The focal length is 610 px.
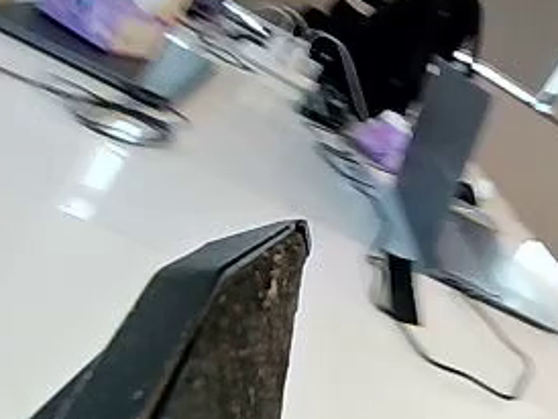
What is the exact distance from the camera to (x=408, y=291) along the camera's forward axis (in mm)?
678

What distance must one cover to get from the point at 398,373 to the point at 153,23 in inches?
23.10

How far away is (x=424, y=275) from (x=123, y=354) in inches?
28.34

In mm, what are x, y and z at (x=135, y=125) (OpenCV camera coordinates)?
(-150, -92, 728)

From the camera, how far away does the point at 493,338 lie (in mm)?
693

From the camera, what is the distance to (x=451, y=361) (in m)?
0.583

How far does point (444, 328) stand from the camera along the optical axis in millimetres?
644

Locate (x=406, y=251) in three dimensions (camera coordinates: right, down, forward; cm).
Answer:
(16.4, 5.5, 79.3)

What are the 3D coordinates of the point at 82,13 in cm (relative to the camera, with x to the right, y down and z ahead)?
(-23.3, -24.3, 83.8)

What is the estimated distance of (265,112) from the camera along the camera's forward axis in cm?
105.8

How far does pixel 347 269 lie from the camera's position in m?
0.655

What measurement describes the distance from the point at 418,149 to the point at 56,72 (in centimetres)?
47.0

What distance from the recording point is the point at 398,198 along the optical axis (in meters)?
0.954

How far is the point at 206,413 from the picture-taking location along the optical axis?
2.74 inches

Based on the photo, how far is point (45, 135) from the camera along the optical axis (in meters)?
0.615

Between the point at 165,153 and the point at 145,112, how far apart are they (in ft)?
0.294

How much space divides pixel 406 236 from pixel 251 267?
78.2 cm
